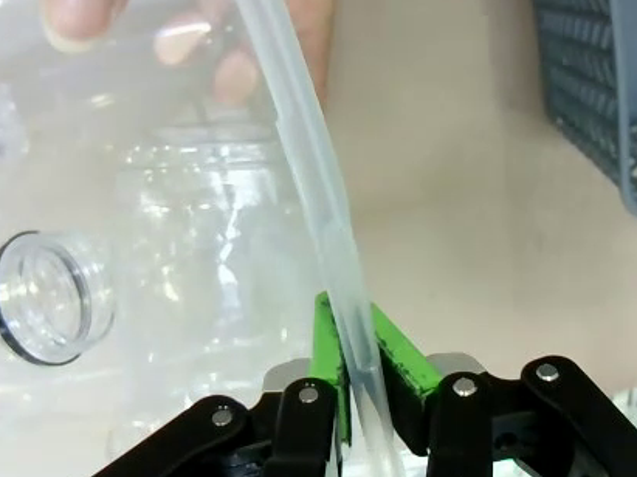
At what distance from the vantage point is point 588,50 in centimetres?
25.1

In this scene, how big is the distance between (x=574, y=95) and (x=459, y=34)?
81mm

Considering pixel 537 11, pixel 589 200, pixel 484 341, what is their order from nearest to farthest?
pixel 537 11 < pixel 589 200 < pixel 484 341

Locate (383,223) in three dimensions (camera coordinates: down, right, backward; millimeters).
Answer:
(-10, 44, -380)

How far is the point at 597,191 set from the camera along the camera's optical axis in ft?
1.222

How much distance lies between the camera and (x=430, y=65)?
33.4 centimetres

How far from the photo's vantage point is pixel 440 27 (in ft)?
1.062

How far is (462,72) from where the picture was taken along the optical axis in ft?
1.102

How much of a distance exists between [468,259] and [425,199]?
59 millimetres

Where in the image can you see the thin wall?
[310, 191]

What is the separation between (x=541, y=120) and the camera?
1.147ft

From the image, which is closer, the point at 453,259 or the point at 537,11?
the point at 537,11

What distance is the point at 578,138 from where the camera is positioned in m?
0.304

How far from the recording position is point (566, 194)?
37.3 centimetres

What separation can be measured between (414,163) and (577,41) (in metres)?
0.135

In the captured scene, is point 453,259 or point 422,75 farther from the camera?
point 453,259

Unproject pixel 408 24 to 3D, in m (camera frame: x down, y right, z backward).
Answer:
(-0.130, 0.054, -0.323)

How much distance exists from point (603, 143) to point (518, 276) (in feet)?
0.529
